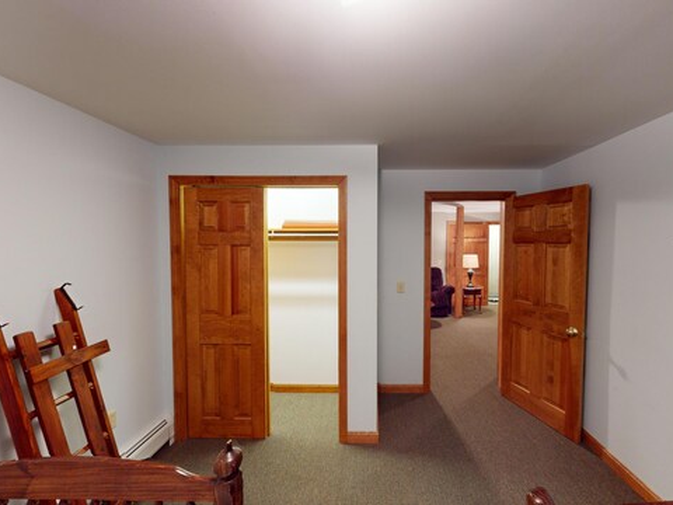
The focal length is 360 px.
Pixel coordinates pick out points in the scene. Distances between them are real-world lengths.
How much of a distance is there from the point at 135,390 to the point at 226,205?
4.73 ft

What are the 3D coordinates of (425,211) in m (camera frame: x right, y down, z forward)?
(0.95, -0.43, 3.68)

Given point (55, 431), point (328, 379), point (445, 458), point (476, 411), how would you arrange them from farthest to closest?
point (328, 379) > point (476, 411) > point (445, 458) > point (55, 431)

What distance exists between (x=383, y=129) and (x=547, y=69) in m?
1.07

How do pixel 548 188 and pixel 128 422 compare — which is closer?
pixel 128 422

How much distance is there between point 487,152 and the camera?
9.23 ft

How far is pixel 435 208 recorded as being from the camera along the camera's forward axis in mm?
7868

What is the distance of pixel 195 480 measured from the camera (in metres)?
1.01

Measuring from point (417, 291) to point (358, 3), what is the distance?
9.84 ft

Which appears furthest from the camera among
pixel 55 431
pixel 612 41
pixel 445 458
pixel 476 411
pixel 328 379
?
pixel 328 379

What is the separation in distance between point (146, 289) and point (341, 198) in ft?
5.13

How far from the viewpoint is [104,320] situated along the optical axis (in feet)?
7.86

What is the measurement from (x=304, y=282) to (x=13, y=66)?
2.66m

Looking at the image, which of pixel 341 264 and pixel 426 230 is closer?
pixel 341 264

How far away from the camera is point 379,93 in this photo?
5.70 ft

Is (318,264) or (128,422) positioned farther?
(318,264)

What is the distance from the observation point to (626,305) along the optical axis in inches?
87.3

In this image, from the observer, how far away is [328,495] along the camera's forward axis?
2239 mm

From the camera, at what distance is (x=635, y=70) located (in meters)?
1.39

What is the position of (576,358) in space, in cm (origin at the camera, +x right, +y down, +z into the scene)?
(185, 81, 256)

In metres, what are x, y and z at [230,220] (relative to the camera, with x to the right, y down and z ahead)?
(-0.79, -0.24, 2.84)

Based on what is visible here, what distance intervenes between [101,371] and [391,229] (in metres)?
2.62

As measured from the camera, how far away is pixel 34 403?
68.0 inches
